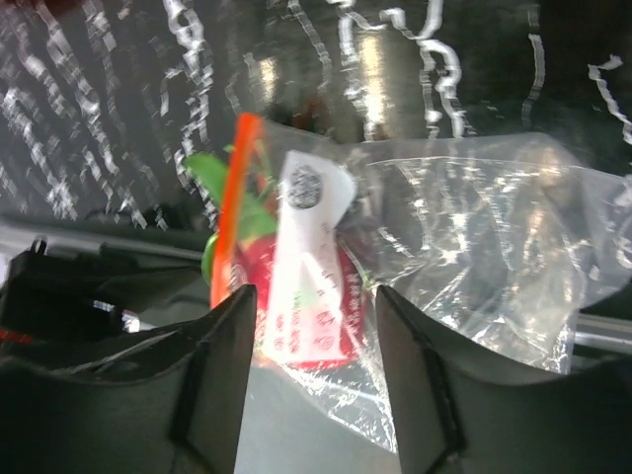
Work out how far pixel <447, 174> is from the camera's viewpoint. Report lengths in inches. Pixel <447, 174> sits about 9.6 inches away.
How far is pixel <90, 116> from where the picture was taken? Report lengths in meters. The camera is 0.382 meters from pixel <90, 116>.
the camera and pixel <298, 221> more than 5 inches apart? Yes
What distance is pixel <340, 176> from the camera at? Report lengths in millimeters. That's 235 millimeters.
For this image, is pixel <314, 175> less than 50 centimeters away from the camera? Yes
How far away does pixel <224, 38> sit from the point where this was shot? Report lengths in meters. Looks like 0.270 meters.
